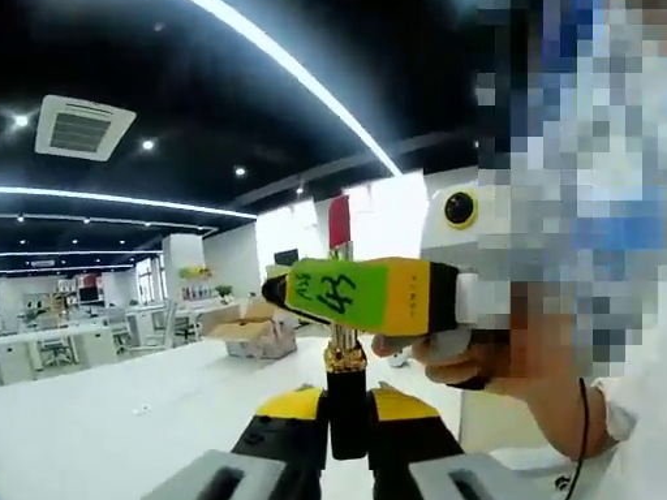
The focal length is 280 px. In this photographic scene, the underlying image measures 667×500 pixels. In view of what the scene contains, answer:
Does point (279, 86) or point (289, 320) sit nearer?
point (289, 320)

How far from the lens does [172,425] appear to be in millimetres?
377

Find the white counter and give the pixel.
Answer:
(80, 436)

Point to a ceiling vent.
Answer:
[82,128]

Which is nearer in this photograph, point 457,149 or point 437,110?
point 437,110

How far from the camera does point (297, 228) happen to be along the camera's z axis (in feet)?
18.598

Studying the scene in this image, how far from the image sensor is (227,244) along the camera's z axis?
6195mm

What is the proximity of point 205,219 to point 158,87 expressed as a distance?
413.0 centimetres

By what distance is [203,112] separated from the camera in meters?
2.523

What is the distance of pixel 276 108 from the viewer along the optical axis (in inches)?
110.59

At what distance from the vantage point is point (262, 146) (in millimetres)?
3555

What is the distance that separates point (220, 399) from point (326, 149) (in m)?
3.904

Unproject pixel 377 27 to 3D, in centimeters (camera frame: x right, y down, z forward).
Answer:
(34.5, -191.4, 176.7)

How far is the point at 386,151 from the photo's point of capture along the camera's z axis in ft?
12.893

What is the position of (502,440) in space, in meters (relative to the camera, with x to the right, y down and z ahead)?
(0.214, 0.245, 0.239)

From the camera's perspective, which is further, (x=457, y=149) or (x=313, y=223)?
(x=313, y=223)

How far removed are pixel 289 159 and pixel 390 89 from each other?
196.7cm

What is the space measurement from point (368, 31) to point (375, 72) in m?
0.584

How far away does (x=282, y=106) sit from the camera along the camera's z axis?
9.105ft
